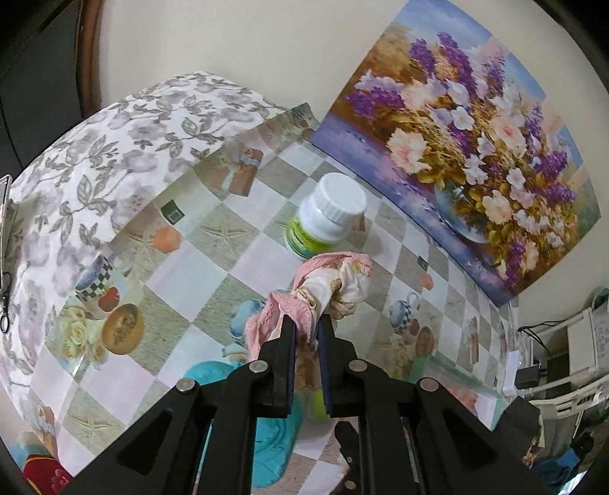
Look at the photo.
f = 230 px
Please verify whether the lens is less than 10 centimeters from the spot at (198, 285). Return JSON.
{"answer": false}
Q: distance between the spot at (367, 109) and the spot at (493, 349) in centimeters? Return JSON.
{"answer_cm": 54.6}
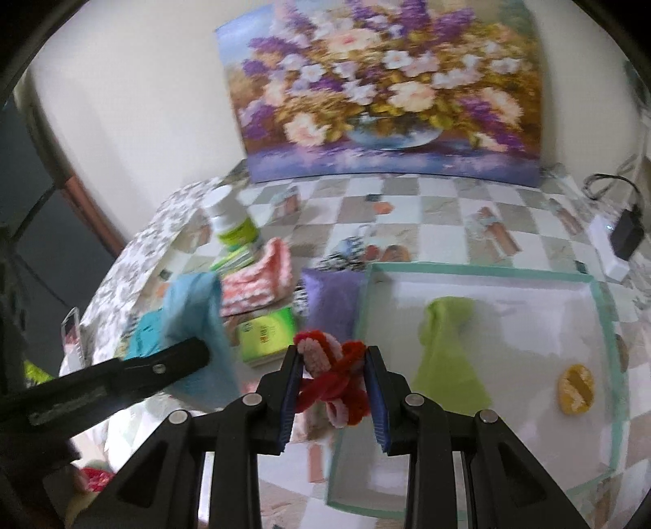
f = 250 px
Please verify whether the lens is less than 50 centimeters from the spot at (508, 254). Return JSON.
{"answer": true}
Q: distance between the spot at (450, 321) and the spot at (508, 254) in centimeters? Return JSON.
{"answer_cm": 16.9}
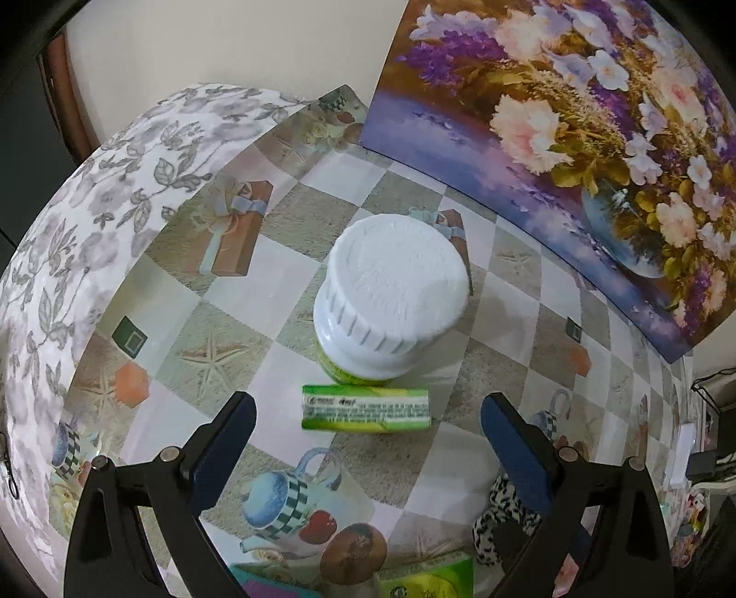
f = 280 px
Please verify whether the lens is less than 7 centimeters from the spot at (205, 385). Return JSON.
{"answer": false}
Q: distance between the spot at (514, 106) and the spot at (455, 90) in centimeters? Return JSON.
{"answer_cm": 5.6}
